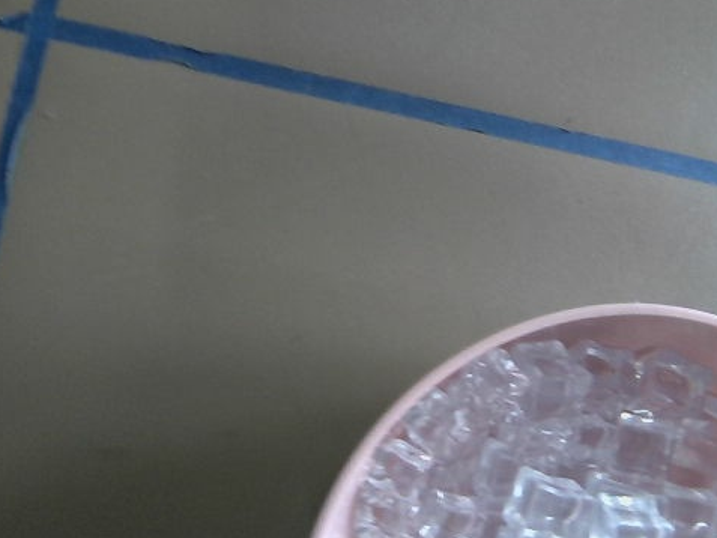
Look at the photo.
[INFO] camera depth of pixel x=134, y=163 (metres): 0.31
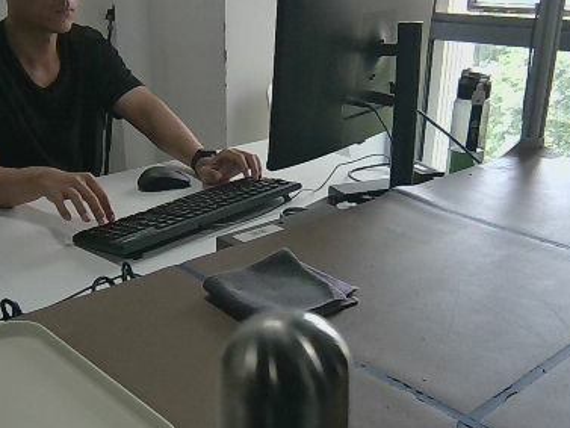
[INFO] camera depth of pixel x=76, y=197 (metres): 1.24
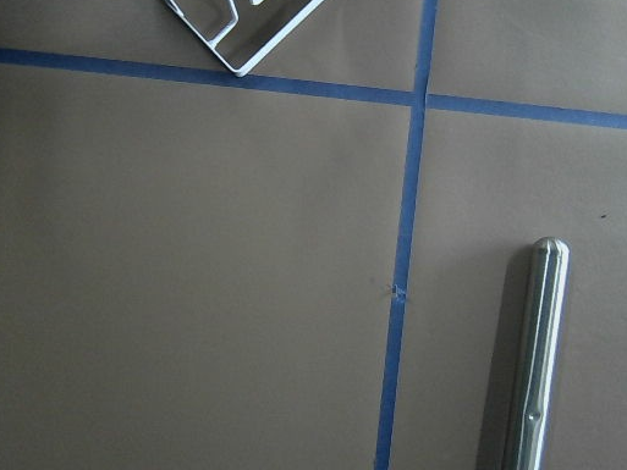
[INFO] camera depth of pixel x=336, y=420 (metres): 0.39
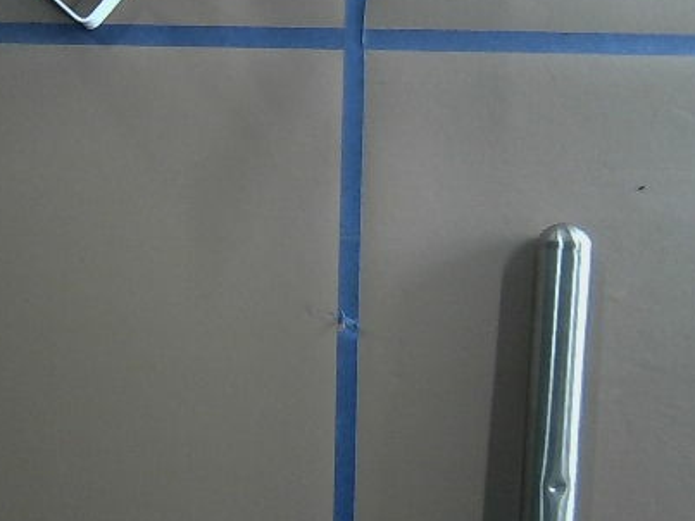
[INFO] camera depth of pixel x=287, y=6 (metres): 0.37
